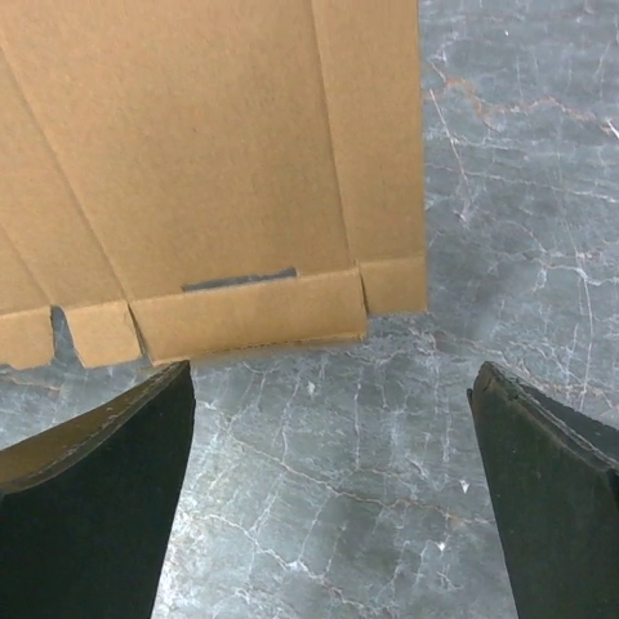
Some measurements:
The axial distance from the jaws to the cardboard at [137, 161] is 4.5 cm.
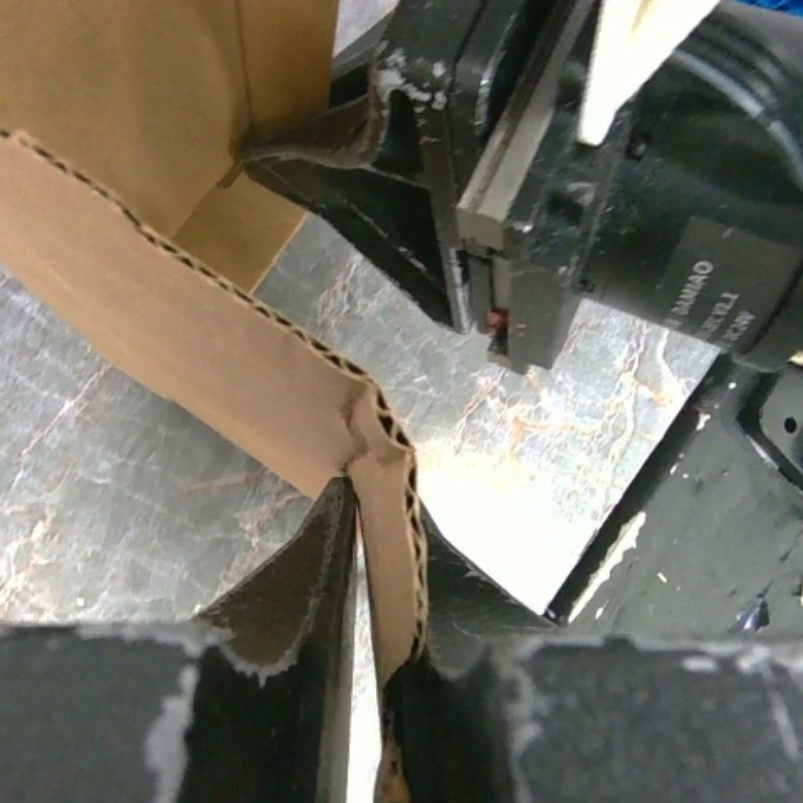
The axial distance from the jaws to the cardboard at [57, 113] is 4.7 cm.
